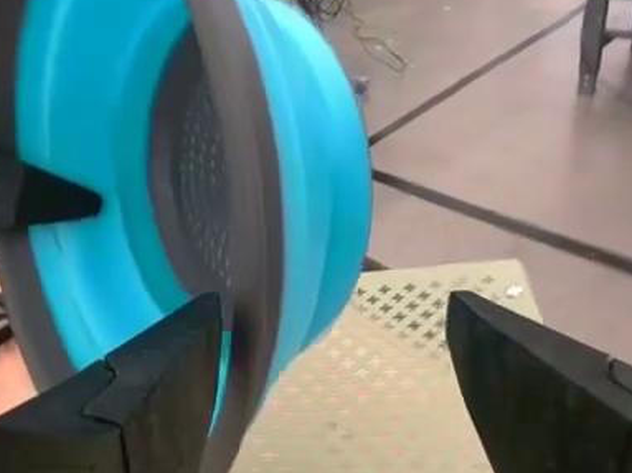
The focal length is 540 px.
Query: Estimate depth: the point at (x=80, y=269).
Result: Looks like 242 millimetres.
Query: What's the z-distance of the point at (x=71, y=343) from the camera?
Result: 234 millimetres.
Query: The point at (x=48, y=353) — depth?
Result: 230 millimetres.
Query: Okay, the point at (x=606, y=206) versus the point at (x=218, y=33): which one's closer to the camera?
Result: The nearer one is the point at (x=218, y=33).
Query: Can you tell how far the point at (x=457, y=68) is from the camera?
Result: It's roughly 3120 millimetres from the lens.
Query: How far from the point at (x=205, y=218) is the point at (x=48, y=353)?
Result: 92 millimetres or so.
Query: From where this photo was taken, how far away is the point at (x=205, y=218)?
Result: Maybe 232 millimetres.
